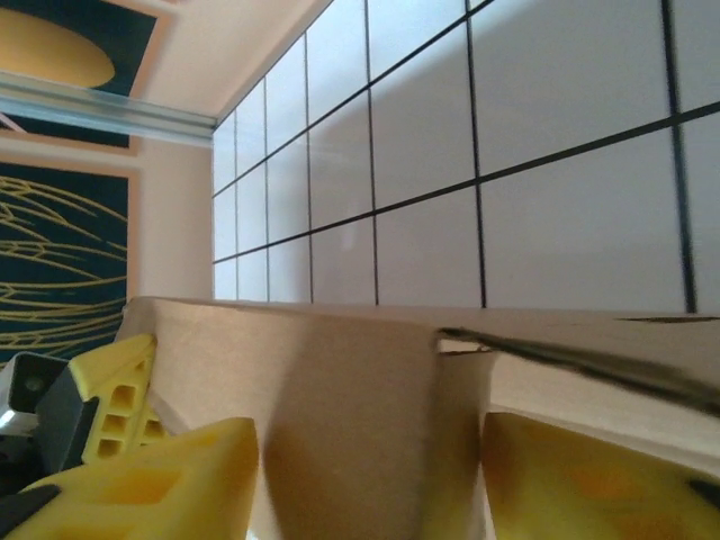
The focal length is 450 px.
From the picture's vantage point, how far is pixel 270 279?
49.3cm

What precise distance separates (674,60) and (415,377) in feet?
0.617

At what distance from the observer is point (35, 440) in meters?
0.205

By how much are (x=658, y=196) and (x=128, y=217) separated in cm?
67.9

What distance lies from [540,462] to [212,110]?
0.727 metres

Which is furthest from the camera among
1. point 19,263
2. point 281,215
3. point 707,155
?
point 19,263

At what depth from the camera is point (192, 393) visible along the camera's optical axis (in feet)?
0.476

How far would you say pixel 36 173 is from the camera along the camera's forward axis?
23.90 inches

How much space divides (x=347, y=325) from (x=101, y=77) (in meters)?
0.669

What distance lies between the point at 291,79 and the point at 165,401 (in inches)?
14.74

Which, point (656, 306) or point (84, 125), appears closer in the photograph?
point (656, 306)

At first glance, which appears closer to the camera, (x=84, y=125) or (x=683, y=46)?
(x=683, y=46)

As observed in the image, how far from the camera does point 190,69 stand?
56.6cm

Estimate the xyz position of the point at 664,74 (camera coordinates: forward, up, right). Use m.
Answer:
(0.177, 0.080, 0.123)

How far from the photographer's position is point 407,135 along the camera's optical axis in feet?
1.001

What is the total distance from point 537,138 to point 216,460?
8.41 inches

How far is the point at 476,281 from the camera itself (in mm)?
255

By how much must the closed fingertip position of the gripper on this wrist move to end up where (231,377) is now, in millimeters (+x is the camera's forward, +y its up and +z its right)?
(26, 7, -37)

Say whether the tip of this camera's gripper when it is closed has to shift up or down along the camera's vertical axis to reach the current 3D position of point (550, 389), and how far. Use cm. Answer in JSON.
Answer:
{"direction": "down", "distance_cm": 2.2}

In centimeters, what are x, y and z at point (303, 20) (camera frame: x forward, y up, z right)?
(43.6, 25.1, -5.6)

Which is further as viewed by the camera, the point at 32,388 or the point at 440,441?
the point at 32,388

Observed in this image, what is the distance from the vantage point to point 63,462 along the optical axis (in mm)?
179

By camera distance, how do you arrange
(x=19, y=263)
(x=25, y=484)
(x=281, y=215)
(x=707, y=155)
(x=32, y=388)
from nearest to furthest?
1. (x=707, y=155)
2. (x=25, y=484)
3. (x=32, y=388)
4. (x=281, y=215)
5. (x=19, y=263)

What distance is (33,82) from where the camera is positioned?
58.5 centimetres

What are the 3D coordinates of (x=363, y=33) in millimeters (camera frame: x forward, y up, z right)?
(349, 191, 3)

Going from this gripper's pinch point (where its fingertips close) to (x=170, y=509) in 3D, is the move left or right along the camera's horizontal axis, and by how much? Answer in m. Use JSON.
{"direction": "left", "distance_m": 0.027}

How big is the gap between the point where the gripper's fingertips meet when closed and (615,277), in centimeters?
15.1
